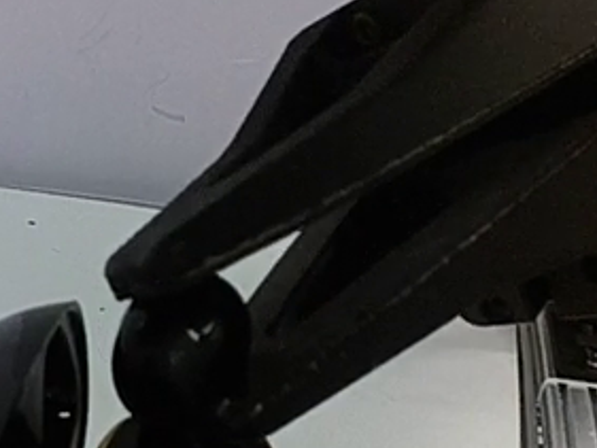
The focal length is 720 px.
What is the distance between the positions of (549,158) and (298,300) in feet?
0.12

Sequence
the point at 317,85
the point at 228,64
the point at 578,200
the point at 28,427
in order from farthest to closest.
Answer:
the point at 228,64 > the point at 317,85 > the point at 578,200 > the point at 28,427

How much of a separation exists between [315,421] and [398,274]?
50.8 centimetres

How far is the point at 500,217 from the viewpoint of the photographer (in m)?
0.09

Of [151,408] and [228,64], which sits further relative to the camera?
[228,64]

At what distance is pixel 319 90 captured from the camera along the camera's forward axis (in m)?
0.12

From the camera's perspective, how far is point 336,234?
4.37 inches

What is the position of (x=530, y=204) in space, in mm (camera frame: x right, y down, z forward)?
(28, -3, 86)

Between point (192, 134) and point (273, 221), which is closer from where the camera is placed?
point (273, 221)

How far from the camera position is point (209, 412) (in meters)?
0.08

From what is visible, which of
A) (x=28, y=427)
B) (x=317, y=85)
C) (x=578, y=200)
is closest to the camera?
(x=28, y=427)

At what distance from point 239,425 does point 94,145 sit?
0.89m

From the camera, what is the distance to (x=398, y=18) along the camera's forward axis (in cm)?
12.2

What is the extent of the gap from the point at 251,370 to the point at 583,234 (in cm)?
4.6

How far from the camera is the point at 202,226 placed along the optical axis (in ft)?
0.24

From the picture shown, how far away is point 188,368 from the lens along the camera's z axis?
7.8 centimetres

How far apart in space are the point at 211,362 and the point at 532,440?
0.55m

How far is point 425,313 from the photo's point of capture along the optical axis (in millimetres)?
83

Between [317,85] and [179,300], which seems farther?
[317,85]

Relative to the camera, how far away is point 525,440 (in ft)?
1.85

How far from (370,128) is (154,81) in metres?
0.83

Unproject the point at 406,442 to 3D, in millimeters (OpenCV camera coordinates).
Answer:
(89, 170, 551)

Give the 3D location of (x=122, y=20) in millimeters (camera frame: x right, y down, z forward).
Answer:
(-209, -252, 844)
